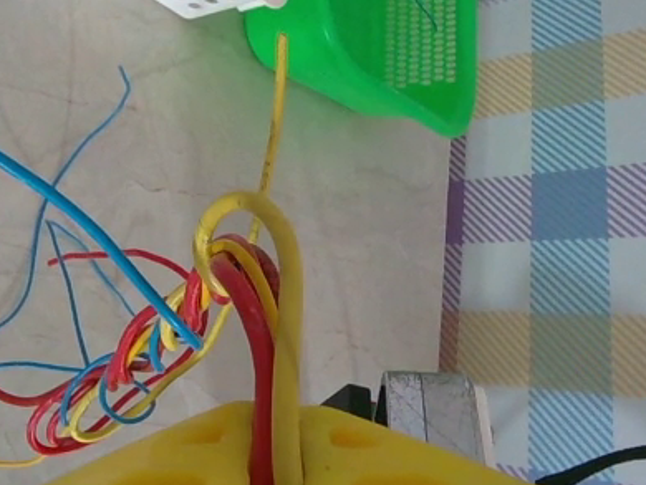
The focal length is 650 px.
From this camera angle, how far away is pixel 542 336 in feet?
2.593

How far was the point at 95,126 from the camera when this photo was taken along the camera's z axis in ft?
1.228

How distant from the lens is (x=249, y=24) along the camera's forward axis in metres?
0.477

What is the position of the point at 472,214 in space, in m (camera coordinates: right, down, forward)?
(0.196, -0.038, 0.872)

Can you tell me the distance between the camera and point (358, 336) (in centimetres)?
61.6

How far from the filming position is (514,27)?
902mm

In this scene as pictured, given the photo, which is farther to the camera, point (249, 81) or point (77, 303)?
point (249, 81)

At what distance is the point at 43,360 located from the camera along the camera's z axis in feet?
1.129

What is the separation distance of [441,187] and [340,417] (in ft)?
2.374

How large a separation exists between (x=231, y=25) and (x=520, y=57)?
1.761 ft

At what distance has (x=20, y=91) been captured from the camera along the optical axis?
33.4 centimetres

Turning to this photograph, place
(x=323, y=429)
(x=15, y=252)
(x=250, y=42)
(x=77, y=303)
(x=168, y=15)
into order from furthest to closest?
(x=250, y=42) → (x=168, y=15) → (x=77, y=303) → (x=15, y=252) → (x=323, y=429)

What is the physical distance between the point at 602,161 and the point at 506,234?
5.60 inches

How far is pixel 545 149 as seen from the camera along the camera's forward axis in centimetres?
84.0

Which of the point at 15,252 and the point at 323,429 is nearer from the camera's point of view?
the point at 323,429

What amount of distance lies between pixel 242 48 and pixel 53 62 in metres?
0.171

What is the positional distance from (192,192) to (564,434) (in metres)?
0.532

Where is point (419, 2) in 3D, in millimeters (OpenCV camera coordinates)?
(96, -239, 640)

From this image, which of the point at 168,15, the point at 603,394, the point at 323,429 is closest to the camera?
the point at 323,429

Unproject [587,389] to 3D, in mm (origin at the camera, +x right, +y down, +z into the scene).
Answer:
(290, 161, 752)

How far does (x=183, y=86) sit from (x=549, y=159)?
1.810 ft

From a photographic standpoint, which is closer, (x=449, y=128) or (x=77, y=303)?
(x=77, y=303)

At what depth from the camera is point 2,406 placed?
1.062ft
